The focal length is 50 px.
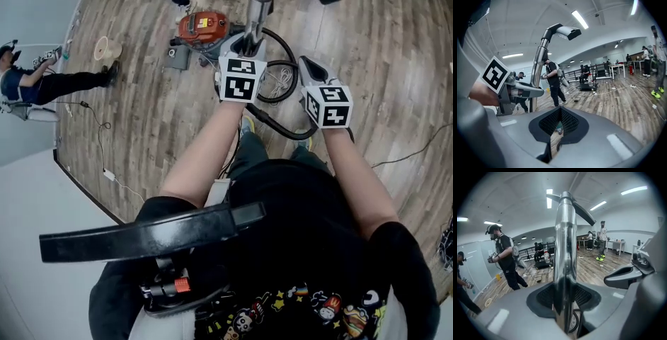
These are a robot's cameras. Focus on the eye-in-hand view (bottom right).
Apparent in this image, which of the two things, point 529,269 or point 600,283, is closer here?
point 600,283

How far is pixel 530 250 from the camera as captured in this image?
363.9cm

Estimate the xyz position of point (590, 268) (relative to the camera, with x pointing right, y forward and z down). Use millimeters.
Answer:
(944, 1533, 420)

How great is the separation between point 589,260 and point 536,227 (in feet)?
12.92

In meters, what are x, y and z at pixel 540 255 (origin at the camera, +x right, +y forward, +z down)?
(-1.398, 2.883, -0.050)

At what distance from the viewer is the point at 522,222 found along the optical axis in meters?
2.53

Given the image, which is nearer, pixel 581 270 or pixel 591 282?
pixel 591 282

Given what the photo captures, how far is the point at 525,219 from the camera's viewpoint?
2.51 meters

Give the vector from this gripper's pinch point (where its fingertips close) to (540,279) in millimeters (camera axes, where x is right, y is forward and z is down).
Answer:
(-708, 1299, 681)

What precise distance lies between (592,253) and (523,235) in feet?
20.09

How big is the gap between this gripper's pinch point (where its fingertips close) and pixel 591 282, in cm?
126.3

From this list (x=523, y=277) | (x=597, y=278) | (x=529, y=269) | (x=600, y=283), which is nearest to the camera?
(x=600, y=283)

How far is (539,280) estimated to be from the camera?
134.1 cm

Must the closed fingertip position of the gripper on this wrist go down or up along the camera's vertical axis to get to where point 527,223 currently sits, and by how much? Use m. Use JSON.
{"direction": "up", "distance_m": 2.399}

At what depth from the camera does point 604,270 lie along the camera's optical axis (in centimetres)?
125.1

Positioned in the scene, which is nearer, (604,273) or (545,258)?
(604,273)

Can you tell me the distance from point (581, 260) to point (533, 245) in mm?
4540

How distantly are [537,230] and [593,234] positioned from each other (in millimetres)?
4115

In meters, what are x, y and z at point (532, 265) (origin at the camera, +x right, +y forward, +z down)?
(-1.691, 2.490, 0.524)

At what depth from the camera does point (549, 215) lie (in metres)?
2.88

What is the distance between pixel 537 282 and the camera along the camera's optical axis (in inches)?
50.83

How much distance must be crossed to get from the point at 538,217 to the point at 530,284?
395.6 cm

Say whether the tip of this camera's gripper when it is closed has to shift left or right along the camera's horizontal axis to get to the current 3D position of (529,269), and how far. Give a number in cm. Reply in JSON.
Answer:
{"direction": "left", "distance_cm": 159.9}

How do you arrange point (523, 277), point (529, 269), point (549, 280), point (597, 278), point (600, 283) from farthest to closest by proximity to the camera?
1. point (529, 269)
2. point (523, 277)
3. point (549, 280)
4. point (597, 278)
5. point (600, 283)

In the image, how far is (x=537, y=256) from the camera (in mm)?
2648

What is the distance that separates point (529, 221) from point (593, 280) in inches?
183.44

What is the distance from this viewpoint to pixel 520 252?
354.4 centimetres
